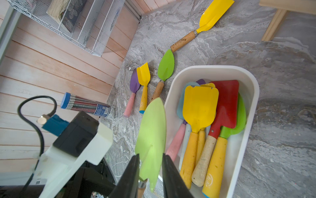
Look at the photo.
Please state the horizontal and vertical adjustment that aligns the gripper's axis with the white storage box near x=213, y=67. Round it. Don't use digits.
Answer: Right by twelve centimetres / up by four centimetres
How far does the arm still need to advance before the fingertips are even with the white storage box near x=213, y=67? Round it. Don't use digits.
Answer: Sixteen centimetres
